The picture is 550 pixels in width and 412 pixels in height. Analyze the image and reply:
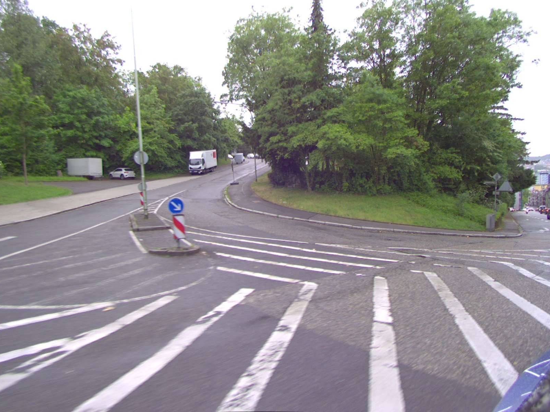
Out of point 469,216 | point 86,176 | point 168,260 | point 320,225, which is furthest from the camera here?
point 86,176

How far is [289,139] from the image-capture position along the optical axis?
74.3 feet

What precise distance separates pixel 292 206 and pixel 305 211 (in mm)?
1453

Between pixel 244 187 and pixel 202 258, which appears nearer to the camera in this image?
pixel 202 258

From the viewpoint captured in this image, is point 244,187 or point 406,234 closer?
point 406,234

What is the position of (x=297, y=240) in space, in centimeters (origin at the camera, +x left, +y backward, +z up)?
(-74, -1160, -113)

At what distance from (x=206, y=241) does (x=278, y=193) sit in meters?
14.0

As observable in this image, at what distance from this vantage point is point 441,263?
27.0ft

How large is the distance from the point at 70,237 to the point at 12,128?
76.8 feet

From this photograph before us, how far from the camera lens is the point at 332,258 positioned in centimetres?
889

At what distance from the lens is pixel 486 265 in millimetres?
8121

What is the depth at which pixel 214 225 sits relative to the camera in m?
14.5

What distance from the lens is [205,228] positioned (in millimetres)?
13621

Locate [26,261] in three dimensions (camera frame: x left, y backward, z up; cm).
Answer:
(554, -741, -118)

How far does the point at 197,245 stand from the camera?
946 cm

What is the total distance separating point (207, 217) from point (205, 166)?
35.8 m

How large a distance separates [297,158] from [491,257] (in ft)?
52.1

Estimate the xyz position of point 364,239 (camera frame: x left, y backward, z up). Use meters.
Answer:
(-3.25, -12.52, -1.17)

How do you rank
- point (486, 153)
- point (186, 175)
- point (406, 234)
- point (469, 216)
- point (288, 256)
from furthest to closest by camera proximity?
1. point (186, 175)
2. point (486, 153)
3. point (469, 216)
4. point (406, 234)
5. point (288, 256)

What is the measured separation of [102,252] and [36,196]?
2036 centimetres

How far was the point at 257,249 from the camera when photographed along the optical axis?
974cm

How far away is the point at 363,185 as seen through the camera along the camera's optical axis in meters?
26.1

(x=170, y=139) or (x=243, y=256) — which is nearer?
(x=243, y=256)
